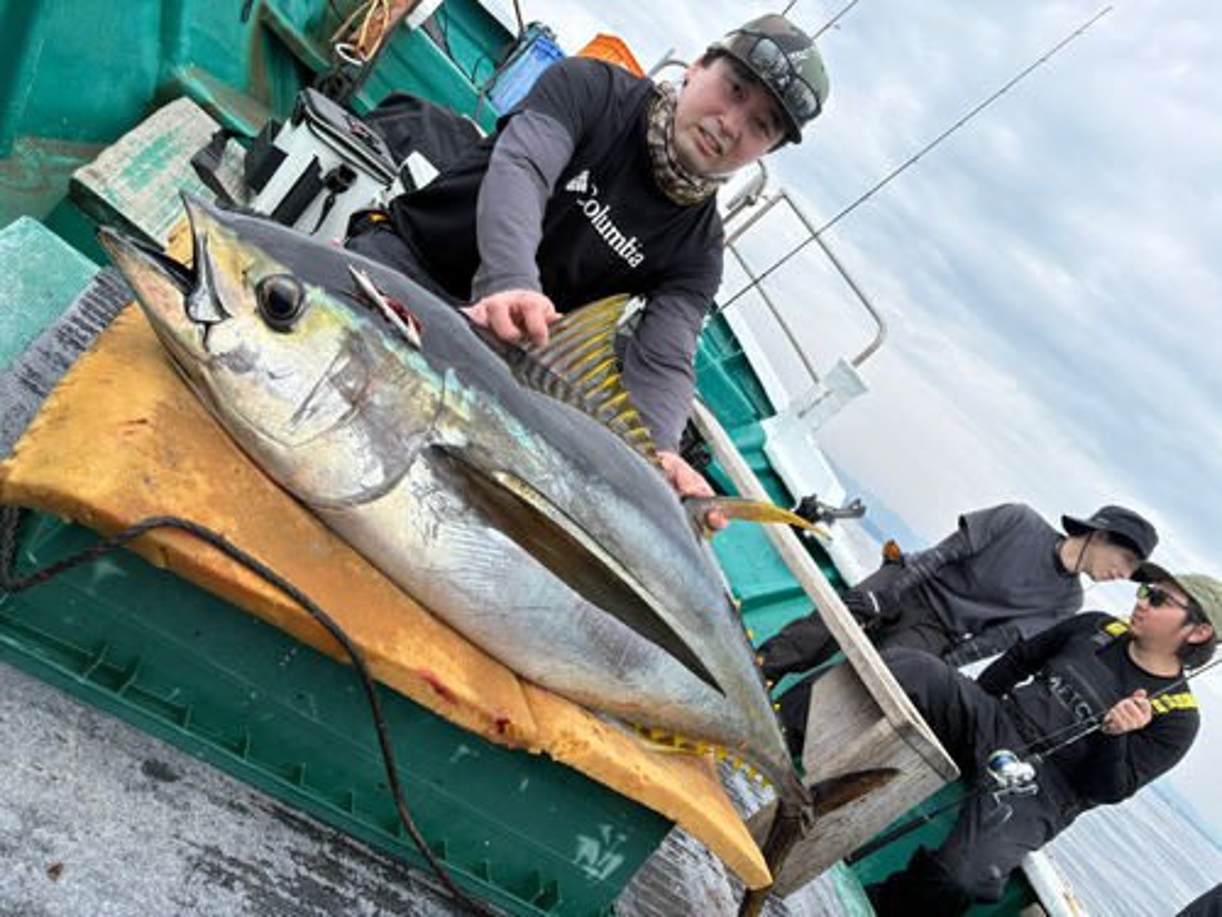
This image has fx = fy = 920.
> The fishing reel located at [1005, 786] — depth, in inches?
87.3 in.
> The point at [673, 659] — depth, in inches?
47.4 in.
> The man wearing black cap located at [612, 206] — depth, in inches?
65.4 in.
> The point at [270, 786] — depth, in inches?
43.0 in.
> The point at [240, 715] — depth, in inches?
41.5 in.
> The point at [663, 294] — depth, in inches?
71.0 in.
